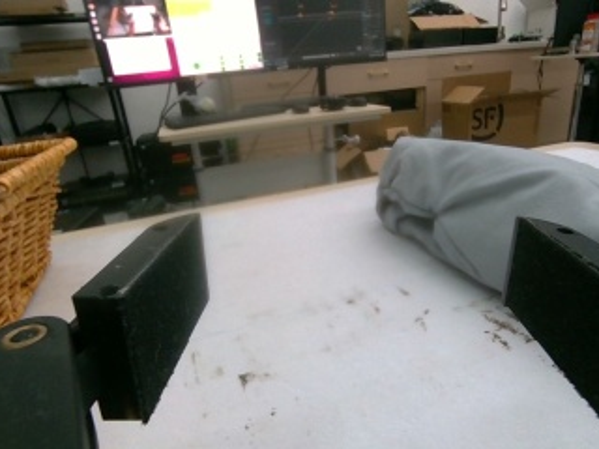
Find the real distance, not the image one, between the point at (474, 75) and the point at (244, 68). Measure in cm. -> Roughly 181.4 cm in a straight line.
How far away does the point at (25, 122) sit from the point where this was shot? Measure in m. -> Maybe 2.764 m.
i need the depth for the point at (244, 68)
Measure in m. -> 1.639 m from the camera.
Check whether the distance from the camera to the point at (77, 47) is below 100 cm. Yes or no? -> no
